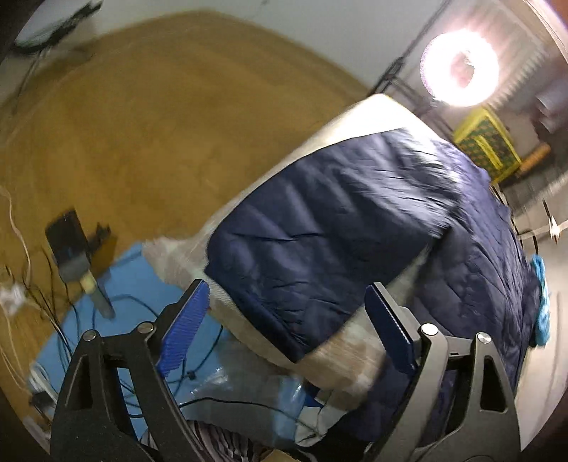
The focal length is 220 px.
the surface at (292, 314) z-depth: 17.7cm
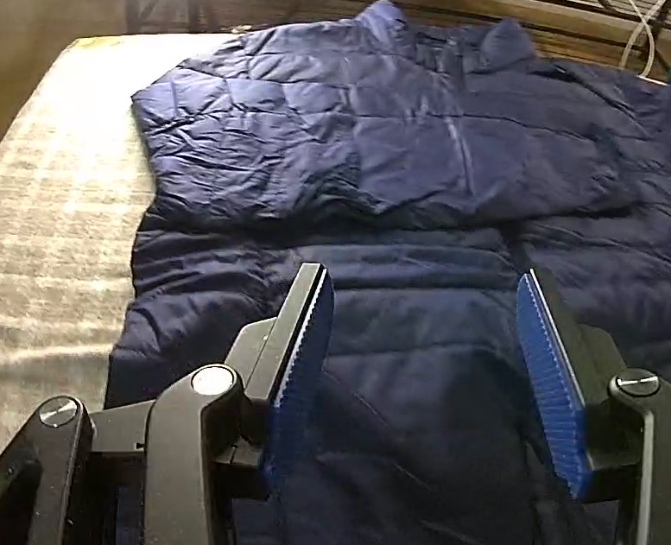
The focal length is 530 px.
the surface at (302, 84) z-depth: 52.2cm
